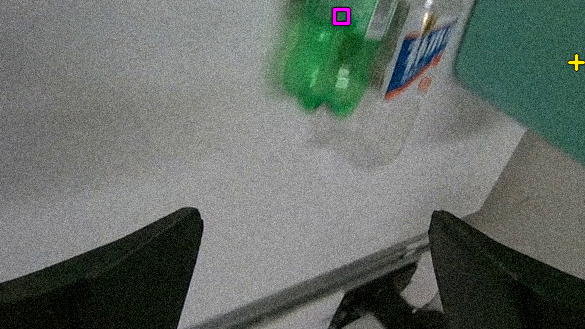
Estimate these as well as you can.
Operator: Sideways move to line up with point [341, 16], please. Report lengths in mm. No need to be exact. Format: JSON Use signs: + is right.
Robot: {"right_mm": 13}
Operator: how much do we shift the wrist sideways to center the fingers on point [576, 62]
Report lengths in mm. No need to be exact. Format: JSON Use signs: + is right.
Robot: {"right_mm": 218}
